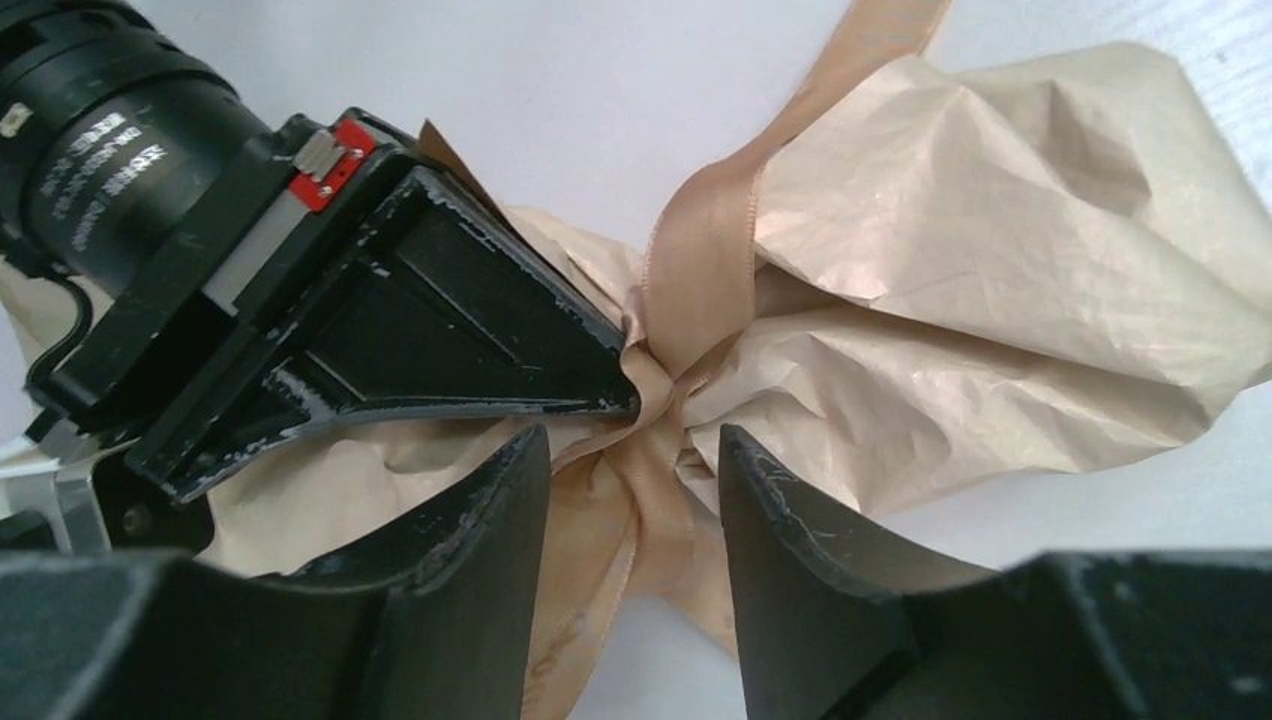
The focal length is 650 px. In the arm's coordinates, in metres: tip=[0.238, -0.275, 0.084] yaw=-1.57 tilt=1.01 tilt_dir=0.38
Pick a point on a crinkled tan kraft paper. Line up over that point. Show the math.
Crinkled tan kraft paper: at (1013, 323)
Spot straight below the gripper: (692, 429)
Offset right in the picture: about 0.077 m
Offset up in the picture: about 0.025 m
Picture right, in the arm's axes = (cos(yaw), sin(yaw)) = (cos(-1.57), sin(-1.57)) = (0.001, -1.000)
Picture up, in the arm's axes = (-sin(yaw), cos(yaw)) = (1.000, 0.001)
Move = offset right * picture right + offset up * picture up = 0.077 * (0.001, -1.000) + 0.025 * (1.000, 0.001) = (0.025, -0.077) m
New position = tip + move = (0.238, -0.275) + (0.025, -0.077) = (0.263, -0.352) m
Length of the move = sqrt(0.025^2 + (-0.077)^2) = 0.081 m
Lined up before moving (within 0.02 m)? 0.081 >= 0.02, so no
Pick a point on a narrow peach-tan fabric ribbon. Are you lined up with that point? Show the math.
Narrow peach-tan fabric ribbon: at (615, 471)
Spot straight below the gripper: (692, 429)
Offset right in the picture: about -0.024 m
Offset up in the picture: about -0.013 m
Picture right, in the arm's axes = (cos(yaw), sin(yaw)) = (cos(-1.57), sin(-1.57)) = (0.001, -1.000)
Picture up, in the arm's axes = (-sin(yaw), cos(yaw)) = (1.000, 0.001)
Move = offset right * picture right + offset up * picture up = -0.024 * (0.001, -1.000) + (-0.013) * (1.000, 0.001) = (-0.013, 0.024) m
New position = tip + move = (0.238, -0.275) + (-0.013, 0.024) = (0.225, -0.251) m
Length of the move = sqrt((-0.013)^2 + 0.024^2) = 0.027 m
Lined up (within 0.02 m)? 0.027 >= 0.02, so no
